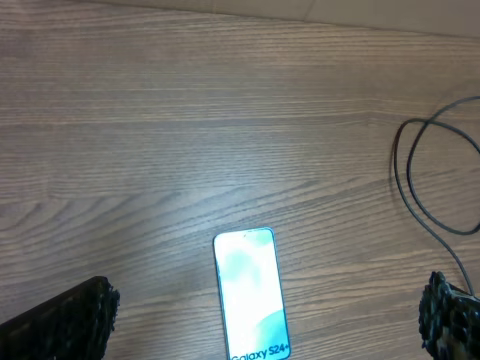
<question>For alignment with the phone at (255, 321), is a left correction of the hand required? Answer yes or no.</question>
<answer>yes</answer>
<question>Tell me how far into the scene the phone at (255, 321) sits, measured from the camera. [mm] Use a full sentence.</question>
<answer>The distance between the lens and the phone at (255, 321) is 388 mm.</answer>
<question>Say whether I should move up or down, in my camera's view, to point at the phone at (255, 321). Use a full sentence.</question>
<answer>Seen from the hand camera, aiming at the phone at (255, 321) calls for a shift down.</answer>
